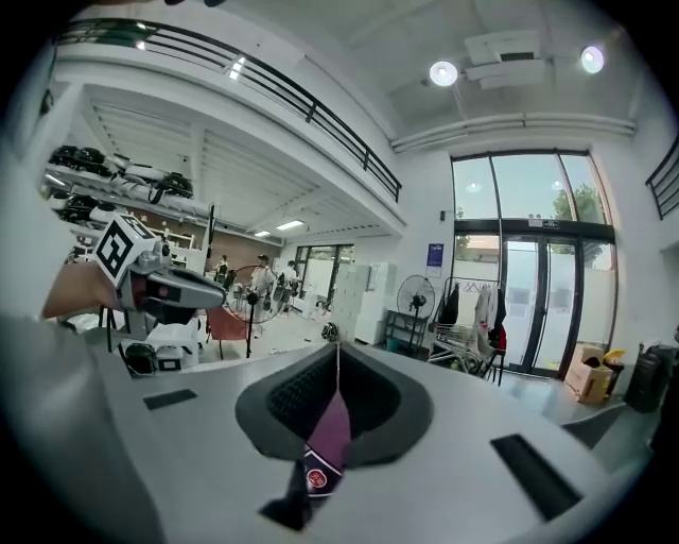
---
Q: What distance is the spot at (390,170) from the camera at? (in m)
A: 3.21 m
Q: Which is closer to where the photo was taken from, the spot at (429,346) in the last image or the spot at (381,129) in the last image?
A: The spot at (429,346) in the last image
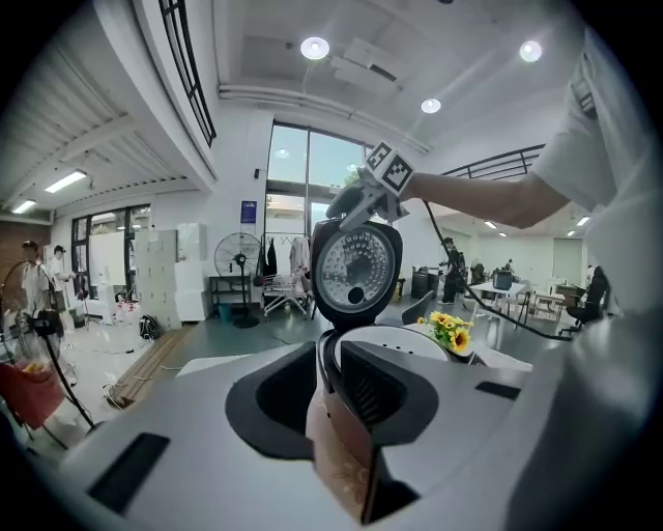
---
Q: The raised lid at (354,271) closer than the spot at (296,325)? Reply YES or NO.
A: YES
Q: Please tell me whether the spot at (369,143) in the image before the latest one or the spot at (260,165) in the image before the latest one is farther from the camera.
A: The spot at (369,143) in the image before the latest one
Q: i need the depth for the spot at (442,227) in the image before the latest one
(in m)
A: 2.89 m
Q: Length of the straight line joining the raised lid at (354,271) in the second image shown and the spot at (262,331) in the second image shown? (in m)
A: 2.19 m
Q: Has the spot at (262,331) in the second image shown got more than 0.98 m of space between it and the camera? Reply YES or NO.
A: YES
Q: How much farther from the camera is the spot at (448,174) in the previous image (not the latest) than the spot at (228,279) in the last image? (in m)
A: 0.42 m
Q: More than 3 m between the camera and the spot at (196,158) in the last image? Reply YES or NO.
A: NO
